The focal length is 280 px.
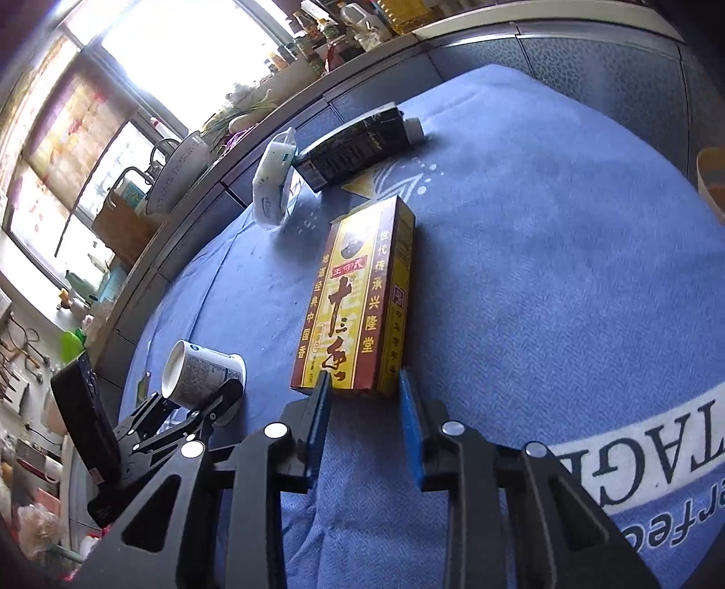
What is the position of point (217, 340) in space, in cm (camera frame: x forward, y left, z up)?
(27.8, 16.5, -3.5)

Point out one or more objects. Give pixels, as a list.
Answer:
- beige bin [708,183]

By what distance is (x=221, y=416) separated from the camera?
17.7cm

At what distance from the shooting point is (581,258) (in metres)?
0.104

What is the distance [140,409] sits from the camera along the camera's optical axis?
18.7 centimetres

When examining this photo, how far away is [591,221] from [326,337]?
15.4cm

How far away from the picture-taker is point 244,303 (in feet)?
0.913

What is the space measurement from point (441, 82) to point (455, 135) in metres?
0.759

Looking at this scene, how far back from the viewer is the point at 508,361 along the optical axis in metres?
0.109

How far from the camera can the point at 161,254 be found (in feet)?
2.360

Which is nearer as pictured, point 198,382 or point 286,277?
point 198,382

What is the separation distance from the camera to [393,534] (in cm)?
9.5

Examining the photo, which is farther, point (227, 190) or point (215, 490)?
point (227, 190)

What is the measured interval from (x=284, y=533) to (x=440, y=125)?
357 millimetres

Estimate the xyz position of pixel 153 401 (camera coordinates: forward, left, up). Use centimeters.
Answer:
(19.4, 19.7, -8.7)

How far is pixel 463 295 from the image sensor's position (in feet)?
0.452

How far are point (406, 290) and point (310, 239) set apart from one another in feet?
0.484

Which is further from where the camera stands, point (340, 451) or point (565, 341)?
point (340, 451)
